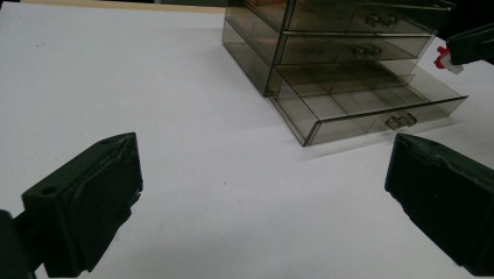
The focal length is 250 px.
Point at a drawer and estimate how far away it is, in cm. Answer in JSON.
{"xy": [308, 49], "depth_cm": 25.1}
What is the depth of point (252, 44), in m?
0.278
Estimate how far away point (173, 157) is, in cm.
19.2
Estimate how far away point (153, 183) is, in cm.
17.3
